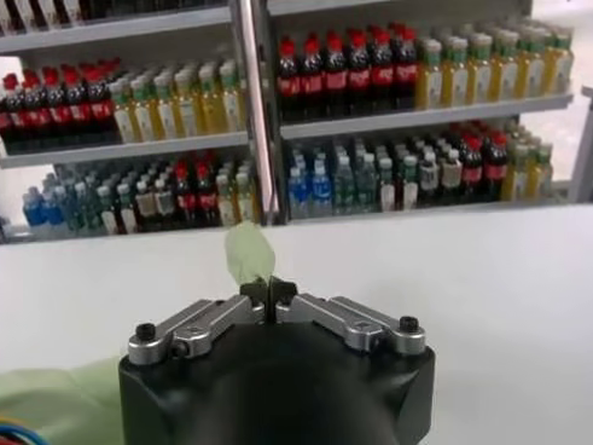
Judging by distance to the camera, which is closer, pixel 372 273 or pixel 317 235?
pixel 372 273

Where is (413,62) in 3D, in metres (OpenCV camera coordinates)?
(0.345, -0.473, 1.203)

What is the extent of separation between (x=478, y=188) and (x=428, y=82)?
38.6 cm

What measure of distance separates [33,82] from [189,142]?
22.79 inches

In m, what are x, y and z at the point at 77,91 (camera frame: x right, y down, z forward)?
(-0.699, -0.418, 1.247)

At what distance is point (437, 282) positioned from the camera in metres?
0.403

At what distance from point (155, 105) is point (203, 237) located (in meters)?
0.912

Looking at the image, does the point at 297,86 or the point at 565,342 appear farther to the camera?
the point at 297,86

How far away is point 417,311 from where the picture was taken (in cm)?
37.0

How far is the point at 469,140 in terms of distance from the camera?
133.3cm

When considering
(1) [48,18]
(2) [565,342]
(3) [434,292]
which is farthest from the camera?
(1) [48,18]

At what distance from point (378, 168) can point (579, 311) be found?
40.67 inches

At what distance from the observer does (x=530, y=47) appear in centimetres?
118.0

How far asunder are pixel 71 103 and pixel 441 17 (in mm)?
1294

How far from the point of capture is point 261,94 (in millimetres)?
1111

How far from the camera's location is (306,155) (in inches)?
58.51

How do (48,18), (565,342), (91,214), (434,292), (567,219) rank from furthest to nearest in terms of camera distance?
(91,214), (48,18), (567,219), (434,292), (565,342)

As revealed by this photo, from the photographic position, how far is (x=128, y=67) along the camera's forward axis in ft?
4.856

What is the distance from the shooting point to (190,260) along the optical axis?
18.68 inches

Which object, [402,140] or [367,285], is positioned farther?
[402,140]

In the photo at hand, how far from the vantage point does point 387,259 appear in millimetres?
444

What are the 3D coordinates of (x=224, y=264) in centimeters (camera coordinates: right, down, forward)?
(-8.4, 4.8, 46.0)

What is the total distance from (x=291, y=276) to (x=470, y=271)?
7.21 inches
